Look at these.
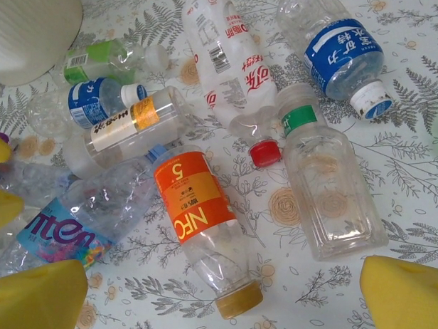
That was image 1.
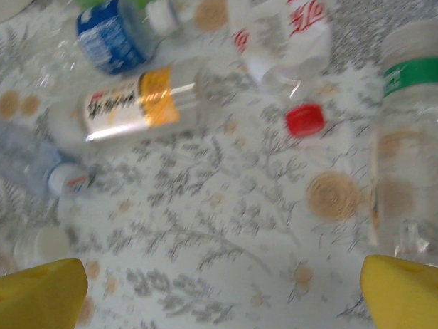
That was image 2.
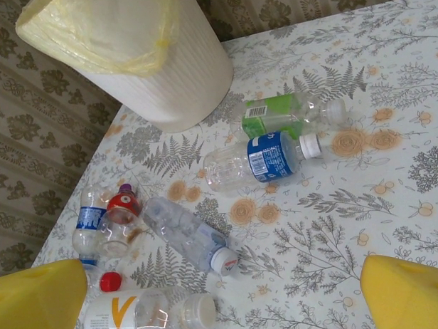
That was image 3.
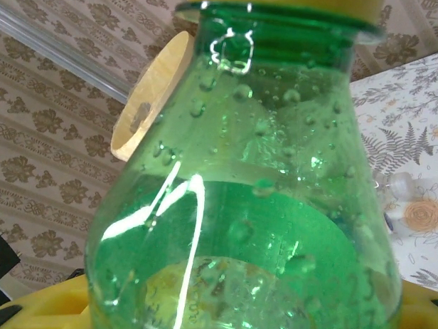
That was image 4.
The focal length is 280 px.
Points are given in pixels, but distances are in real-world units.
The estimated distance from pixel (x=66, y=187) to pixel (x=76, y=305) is 75.9 cm.
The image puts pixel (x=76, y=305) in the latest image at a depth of 6.4 cm.
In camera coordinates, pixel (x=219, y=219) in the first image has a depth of 24.3 cm.
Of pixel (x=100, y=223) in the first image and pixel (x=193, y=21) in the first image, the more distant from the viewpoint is pixel (x=193, y=21) in the first image.
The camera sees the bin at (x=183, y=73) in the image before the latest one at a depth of 46.6 cm.
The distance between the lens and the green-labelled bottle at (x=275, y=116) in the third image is 38.4 cm.
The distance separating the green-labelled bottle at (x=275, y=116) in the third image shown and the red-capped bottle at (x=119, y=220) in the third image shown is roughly 31.4 cm.
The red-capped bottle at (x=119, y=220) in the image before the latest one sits 47.9 cm from the camera.
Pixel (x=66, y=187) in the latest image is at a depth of 72.8 cm.
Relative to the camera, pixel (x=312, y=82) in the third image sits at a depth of 45.1 cm.
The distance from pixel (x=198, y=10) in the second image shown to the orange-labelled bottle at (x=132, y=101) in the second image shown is 14.2 cm.
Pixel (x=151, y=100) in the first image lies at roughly 30.6 cm from the camera.
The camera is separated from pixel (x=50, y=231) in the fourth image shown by 69.1 cm.
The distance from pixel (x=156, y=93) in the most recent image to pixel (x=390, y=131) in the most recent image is 48.0 cm.
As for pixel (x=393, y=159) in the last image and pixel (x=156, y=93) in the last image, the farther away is pixel (x=156, y=93) in the last image.
